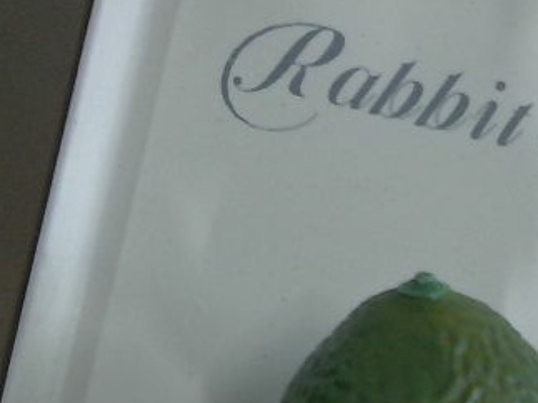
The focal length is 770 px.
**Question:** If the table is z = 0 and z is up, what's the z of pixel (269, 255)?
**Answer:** Approx. 0 mm

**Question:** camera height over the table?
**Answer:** Approx. 188 mm

